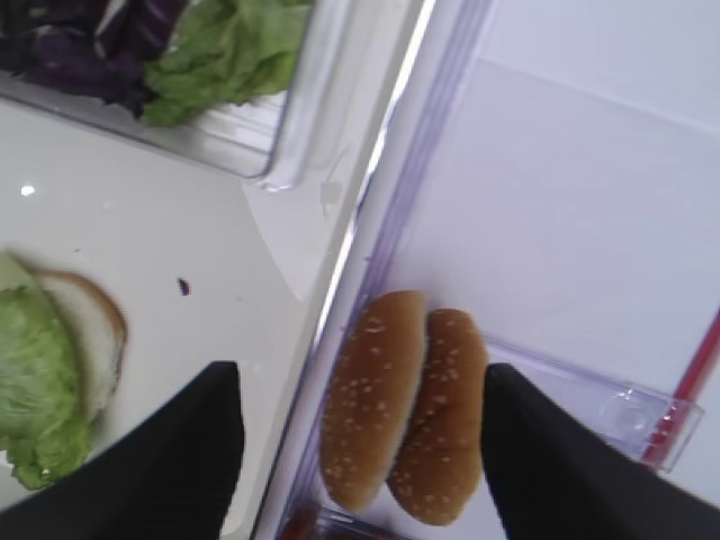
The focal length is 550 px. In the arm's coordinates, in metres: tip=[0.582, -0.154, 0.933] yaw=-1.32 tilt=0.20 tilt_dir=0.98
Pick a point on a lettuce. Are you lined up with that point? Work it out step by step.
Lettuce: pixel (43, 426)
Spot straight below the gripper: (402, 247)
Offset right in the picture ≈ -0.176 m
Offset up in the picture ≈ -0.090 m
Picture right, in the arm's axes = (cos(yaw), sin(yaw)) = (cos(-1.32), sin(-1.32)) = (0.248, -0.969)
Picture up, in the arm's axes = (-sin(yaw), cos(yaw)) = (0.969, 0.248)
Move = offset right × picture right + offset up × picture up = -0.176 × (0.248, -0.969) + (-0.090) × (0.969, 0.248) = (-0.131, 0.148) m
New position = tip + move = (0.582, -0.154) + (-0.131, 0.148) = (0.451, -0.006) m
Distance to move = √((-0.131)² + 0.148²) = 0.198 m
Lined up (within 0.02 m)? 0.198 ≥ 0.02, so no
